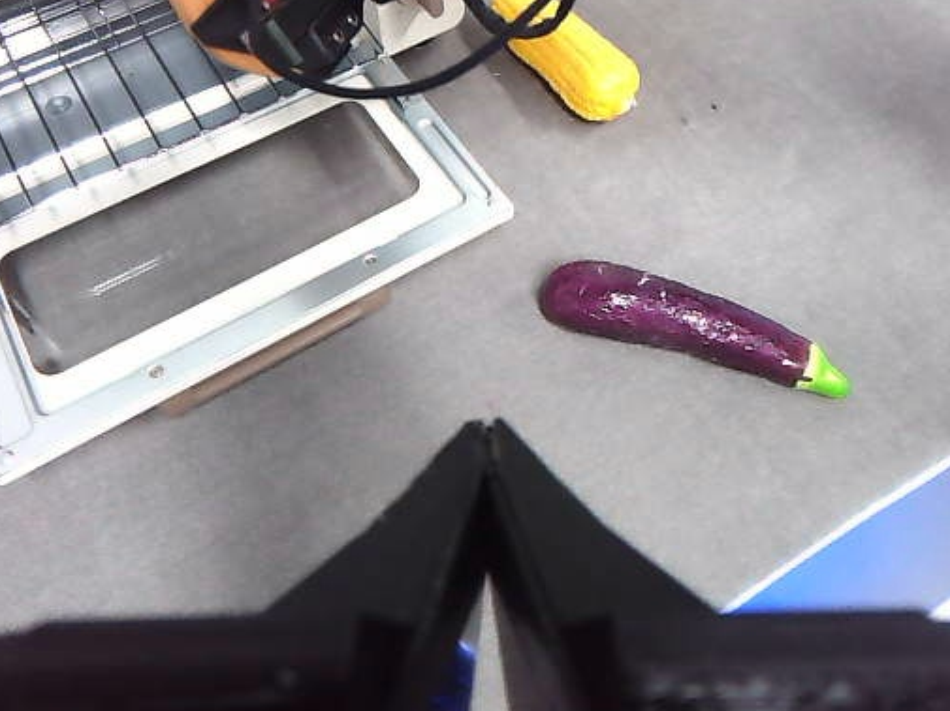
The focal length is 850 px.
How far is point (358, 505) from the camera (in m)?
0.442
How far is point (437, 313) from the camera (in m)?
0.497
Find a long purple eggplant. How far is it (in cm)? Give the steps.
Position in the image: (593, 298)
Edge pixels: (544, 283), (826, 357)
Apparent size = √((826 - 544)² + (357 - 283)²) = 292 px
Actual size ≈ 15.6 cm
Depth = focal length × actual size / apparent size = 850 × 15.6 / 292 = 45.4 cm
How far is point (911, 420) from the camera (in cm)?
46.4
